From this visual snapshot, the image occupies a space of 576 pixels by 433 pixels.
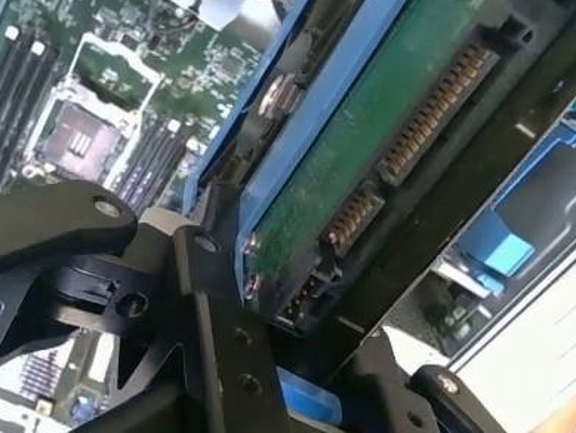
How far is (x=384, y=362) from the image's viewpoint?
118mm

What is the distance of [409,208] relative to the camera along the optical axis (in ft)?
0.34

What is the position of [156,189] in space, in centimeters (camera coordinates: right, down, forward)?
(-11.7, -2.4, 51.5)

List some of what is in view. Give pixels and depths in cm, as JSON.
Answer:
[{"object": "green motherboard", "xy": [92, 64], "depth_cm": 46.4}, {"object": "disk", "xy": [410, 138], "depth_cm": 10.2}]

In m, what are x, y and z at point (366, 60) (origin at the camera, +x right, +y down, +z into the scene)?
(0.015, -0.030, 0.117)

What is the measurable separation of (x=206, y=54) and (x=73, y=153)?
142 mm

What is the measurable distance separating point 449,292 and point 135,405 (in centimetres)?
41.3

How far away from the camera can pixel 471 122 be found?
0.321 ft

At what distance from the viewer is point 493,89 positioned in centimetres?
9.6

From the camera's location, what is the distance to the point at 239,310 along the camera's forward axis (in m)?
0.10

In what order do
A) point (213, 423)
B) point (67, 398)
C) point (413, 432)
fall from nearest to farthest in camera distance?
point (213, 423) < point (413, 432) < point (67, 398)

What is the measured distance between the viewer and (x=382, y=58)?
0.11 meters

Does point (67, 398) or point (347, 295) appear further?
point (67, 398)

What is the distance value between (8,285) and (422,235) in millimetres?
70

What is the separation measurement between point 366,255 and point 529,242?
0.33 m

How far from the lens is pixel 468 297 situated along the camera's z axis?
44.1cm

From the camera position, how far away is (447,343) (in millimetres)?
448

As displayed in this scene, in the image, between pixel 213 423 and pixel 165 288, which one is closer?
pixel 213 423
